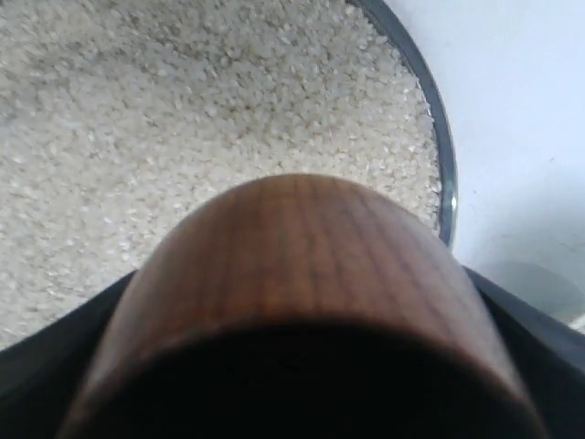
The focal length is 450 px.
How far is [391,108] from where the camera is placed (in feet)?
0.661

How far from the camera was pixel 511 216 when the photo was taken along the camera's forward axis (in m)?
0.250

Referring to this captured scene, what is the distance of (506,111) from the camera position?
245mm

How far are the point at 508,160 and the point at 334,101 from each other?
113 millimetres

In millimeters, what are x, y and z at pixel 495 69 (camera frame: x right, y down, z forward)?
(109, -70, 243)

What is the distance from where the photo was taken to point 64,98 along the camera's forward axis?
185mm

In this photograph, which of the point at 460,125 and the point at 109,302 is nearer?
the point at 109,302

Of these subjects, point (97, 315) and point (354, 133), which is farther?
point (354, 133)

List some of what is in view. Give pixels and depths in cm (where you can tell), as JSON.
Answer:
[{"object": "rice", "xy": [184, 128], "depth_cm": 19.3}, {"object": "wooden cup", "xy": [302, 265]}]

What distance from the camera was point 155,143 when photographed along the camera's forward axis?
7.58 inches

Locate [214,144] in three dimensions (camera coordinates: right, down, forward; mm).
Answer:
(-34, -24, 197)

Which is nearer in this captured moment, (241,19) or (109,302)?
(109,302)

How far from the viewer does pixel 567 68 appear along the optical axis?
246mm

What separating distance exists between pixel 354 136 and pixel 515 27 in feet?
0.386

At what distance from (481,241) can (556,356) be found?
18.2cm

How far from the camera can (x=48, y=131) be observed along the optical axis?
0.610 feet

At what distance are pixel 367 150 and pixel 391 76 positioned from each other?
0.034 m

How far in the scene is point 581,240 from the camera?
254 mm
